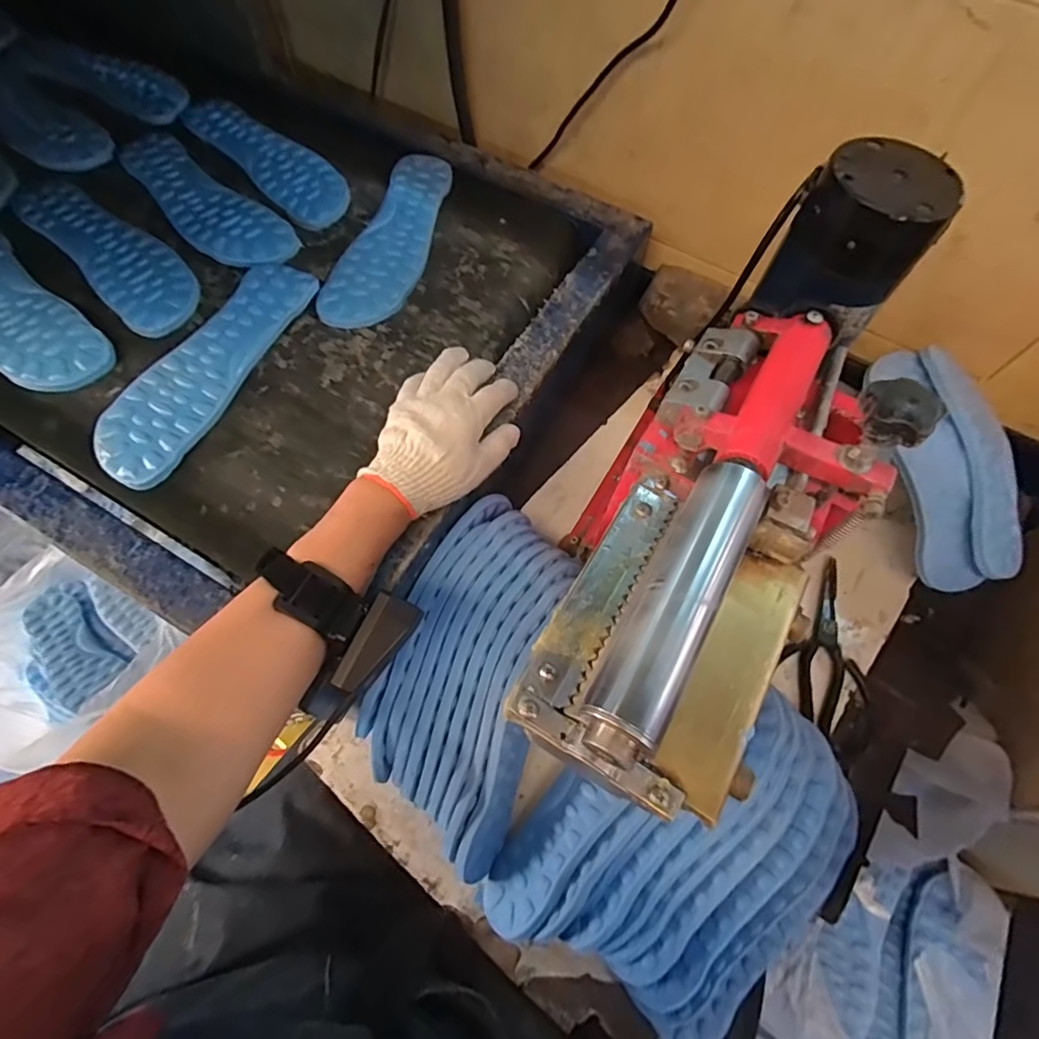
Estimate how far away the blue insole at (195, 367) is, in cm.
49.7
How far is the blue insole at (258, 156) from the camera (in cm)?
63.0
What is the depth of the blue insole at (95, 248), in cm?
55.0
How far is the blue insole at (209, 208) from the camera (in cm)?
59.1
